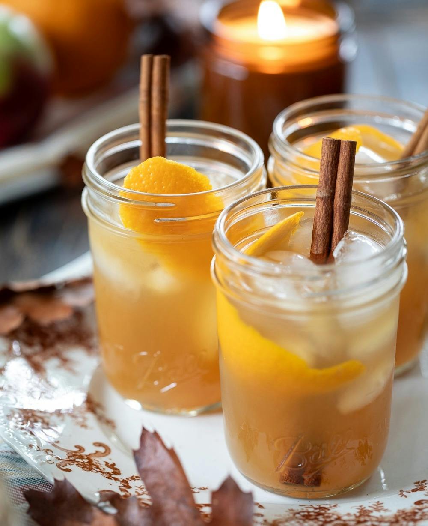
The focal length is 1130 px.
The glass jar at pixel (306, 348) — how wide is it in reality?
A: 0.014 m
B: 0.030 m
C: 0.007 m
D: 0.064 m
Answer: D
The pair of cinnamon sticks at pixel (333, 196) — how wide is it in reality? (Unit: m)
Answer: 0.013 m
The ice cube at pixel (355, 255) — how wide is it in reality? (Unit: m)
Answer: 0.019 m
